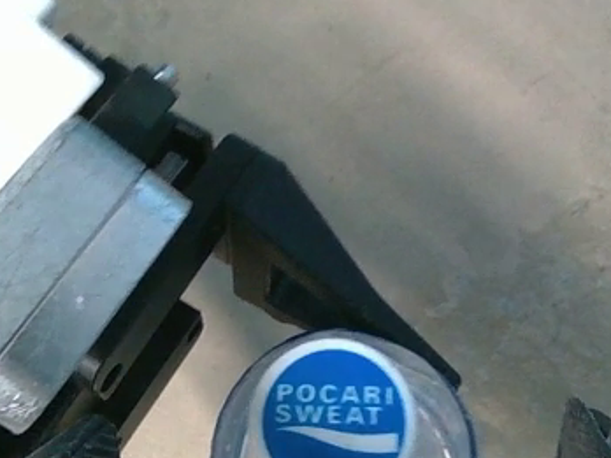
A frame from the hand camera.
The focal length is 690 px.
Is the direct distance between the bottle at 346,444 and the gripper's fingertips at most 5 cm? yes
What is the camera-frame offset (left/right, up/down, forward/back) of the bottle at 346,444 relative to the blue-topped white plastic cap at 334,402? 0.2 cm right, 0.6 cm down, 0.3 cm back
